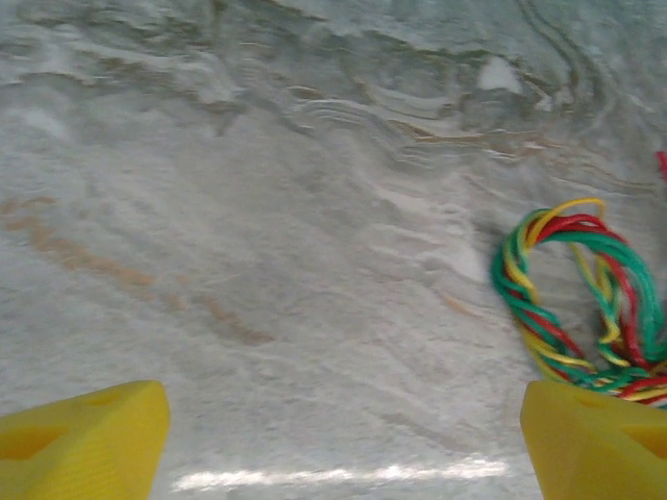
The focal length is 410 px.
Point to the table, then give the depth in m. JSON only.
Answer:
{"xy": [261, 260], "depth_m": 0.172}

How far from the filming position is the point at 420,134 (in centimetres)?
18.8

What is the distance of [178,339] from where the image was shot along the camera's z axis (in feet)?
0.540

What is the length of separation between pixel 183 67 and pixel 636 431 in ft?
0.623

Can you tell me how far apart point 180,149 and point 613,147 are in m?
0.208

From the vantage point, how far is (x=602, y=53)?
0.207 metres

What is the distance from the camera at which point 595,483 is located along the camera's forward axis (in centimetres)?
6.9

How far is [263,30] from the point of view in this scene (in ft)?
0.587

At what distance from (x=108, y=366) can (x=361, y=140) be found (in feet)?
0.460

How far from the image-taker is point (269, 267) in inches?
6.80

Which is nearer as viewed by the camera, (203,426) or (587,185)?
(203,426)

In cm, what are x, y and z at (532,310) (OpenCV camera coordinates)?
(8.4, 2.6, 17.7)

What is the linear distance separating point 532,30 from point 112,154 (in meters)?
0.205

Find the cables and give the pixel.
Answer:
(584, 313)

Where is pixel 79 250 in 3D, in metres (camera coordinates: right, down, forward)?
(-0.103, 0.000, 0.161)

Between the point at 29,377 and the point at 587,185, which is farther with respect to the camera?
the point at 587,185

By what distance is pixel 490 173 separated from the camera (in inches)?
7.57

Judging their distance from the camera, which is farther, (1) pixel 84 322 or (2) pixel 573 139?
(2) pixel 573 139

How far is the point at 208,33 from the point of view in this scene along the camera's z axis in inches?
6.89
